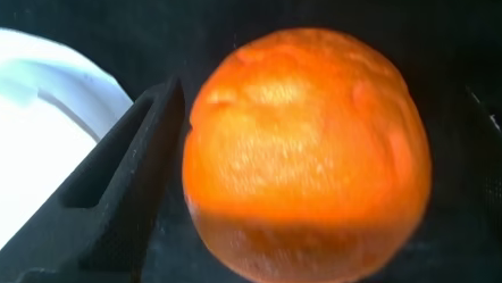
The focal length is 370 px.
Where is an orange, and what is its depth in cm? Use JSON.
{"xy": [309, 160], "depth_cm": 7.8}
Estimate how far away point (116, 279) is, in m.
0.063
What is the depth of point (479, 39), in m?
0.132
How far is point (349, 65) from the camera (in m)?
0.087
